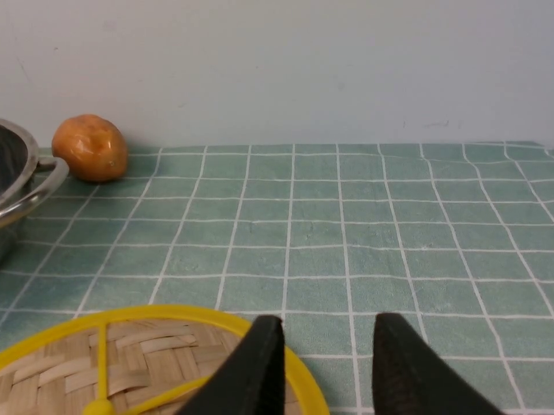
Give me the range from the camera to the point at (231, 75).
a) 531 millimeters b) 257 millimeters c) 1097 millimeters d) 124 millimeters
a
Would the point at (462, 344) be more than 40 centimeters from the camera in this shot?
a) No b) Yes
a
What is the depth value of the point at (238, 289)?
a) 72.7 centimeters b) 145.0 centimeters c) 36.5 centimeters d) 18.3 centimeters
c
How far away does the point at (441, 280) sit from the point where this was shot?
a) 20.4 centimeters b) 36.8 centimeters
b
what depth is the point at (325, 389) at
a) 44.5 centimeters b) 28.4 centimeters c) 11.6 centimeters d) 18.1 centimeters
b
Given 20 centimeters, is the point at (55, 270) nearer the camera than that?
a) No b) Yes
a
